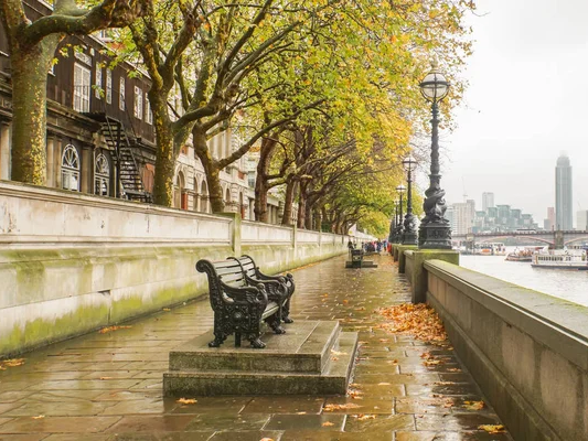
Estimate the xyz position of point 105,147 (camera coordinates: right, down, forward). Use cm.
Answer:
(-836, -325, 2700)

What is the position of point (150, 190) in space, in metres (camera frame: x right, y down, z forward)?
(-7.55, -1.60, 31.99)

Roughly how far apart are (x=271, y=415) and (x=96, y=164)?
78.2ft

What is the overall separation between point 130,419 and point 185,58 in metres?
19.8

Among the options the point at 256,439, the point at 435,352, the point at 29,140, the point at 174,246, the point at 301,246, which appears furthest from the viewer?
the point at 301,246

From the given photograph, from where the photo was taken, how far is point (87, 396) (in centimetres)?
536

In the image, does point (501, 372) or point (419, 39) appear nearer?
point (501, 372)

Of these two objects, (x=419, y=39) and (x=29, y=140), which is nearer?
(x=29, y=140)

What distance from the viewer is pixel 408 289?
54.3ft

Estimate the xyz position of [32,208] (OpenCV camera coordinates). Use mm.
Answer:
(-3288, -146, 7679)

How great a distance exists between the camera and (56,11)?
10.4 metres

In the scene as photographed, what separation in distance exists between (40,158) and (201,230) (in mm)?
5728

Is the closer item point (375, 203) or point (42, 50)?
point (42, 50)

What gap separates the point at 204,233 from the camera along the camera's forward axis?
15.2 meters

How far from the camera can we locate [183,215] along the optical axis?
1375 centimetres

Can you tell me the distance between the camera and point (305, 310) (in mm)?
11873

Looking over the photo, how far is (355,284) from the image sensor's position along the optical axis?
18.3m

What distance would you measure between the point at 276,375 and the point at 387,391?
1044 millimetres

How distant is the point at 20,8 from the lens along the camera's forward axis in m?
9.18

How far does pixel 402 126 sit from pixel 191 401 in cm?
1621

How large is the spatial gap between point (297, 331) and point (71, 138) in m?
20.5

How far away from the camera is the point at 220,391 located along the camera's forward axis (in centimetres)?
537

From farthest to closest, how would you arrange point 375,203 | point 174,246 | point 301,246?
point 375,203 → point 301,246 → point 174,246
